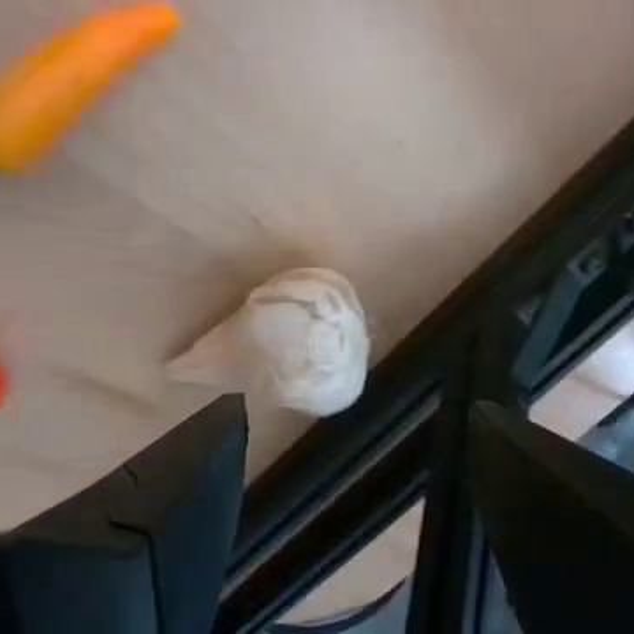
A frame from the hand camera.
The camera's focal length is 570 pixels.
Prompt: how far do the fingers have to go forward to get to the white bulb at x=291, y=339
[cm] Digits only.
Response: 5.7

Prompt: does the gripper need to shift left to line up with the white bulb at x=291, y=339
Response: Yep.

